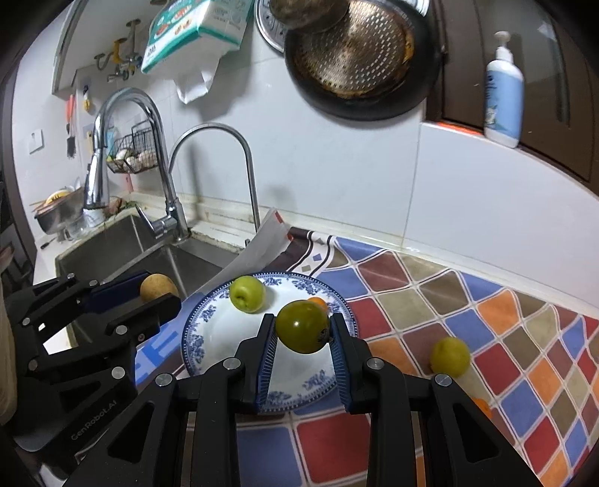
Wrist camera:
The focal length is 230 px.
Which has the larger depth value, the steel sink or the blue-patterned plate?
the steel sink
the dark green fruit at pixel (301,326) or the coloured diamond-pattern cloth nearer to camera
the dark green fruit
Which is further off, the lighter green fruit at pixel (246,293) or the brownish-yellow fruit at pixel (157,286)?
the lighter green fruit
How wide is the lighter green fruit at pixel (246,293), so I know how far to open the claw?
approximately 4.9 centimetres
